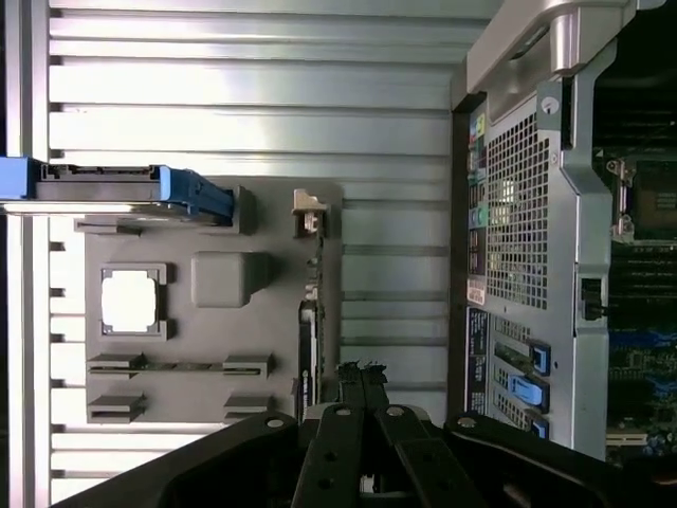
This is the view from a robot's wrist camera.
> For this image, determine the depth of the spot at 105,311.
Approximately 339 millimetres
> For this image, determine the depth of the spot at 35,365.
Approximately 362 millimetres
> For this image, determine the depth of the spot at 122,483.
Approximately 77 millimetres
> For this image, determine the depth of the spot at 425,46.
Approximately 358 millimetres
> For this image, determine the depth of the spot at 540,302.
Approximately 230 millimetres
